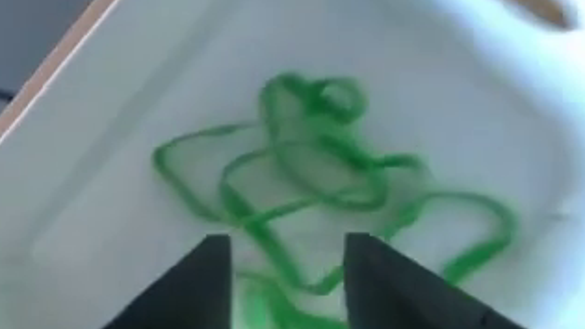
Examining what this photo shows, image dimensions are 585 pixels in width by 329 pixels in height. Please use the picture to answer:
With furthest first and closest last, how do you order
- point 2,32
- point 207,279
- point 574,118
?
point 2,32 → point 574,118 → point 207,279

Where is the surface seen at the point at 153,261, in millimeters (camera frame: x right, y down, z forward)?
(-49, 34, 207)

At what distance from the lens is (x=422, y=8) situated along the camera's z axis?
18.9cm

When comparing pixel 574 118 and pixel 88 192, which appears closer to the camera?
pixel 574 118

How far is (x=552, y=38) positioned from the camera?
0.471ft

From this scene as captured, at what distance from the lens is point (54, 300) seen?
20.9cm

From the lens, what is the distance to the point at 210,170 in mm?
205

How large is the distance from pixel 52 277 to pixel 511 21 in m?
0.17

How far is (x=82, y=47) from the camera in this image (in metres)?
0.16

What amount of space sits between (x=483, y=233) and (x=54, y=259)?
0.15m

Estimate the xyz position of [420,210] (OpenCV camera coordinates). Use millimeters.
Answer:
(40, 15, 194)

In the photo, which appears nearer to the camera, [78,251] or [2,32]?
[78,251]

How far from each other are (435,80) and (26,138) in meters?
0.13

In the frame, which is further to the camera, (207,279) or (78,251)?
(78,251)

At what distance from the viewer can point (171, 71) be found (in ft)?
0.67

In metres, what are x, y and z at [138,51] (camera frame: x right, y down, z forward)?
(-0.048, -0.035, 0.182)

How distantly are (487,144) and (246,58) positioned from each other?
83 millimetres

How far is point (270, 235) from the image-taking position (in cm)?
20.1

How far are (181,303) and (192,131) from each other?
5.37 inches

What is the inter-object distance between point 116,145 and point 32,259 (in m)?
0.05

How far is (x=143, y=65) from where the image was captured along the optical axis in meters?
0.19

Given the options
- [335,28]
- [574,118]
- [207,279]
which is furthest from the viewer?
[335,28]

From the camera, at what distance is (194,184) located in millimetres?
206
